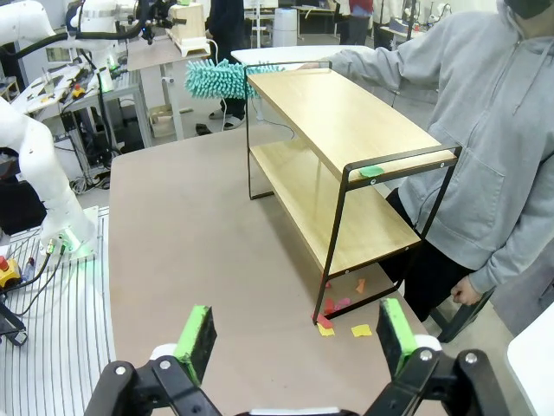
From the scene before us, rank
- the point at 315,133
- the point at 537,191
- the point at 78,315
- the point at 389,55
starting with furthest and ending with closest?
the point at 389,55 > the point at 78,315 > the point at 537,191 > the point at 315,133

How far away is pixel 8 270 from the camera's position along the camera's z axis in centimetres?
71.8

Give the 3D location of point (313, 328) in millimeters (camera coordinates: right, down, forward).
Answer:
(73, 217, 572)

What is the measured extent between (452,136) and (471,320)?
1.18 m

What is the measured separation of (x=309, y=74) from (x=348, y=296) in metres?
0.48

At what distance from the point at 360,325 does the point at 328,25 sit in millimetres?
6697

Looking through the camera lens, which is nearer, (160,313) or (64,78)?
(160,313)

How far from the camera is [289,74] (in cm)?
60.9

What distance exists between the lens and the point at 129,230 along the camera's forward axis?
2.462ft

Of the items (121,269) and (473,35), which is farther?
(121,269)

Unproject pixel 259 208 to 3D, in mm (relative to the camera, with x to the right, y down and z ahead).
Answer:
(-44, -18, 818)

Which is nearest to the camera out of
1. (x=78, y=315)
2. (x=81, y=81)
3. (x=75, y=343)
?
(x=75, y=343)

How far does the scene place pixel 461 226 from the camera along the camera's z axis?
615 mm

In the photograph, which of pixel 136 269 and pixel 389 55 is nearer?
pixel 136 269

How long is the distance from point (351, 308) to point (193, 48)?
6.672 ft

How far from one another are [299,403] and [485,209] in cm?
52.7

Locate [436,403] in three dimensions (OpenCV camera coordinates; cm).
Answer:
(29.3, 34.3, 44.2)

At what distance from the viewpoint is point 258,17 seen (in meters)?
4.24

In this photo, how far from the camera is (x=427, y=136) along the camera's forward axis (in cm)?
43.9

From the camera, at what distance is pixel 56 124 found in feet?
6.33

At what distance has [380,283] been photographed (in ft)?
2.12

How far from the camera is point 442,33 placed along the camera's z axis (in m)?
0.59

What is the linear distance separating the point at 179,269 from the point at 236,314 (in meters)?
0.17
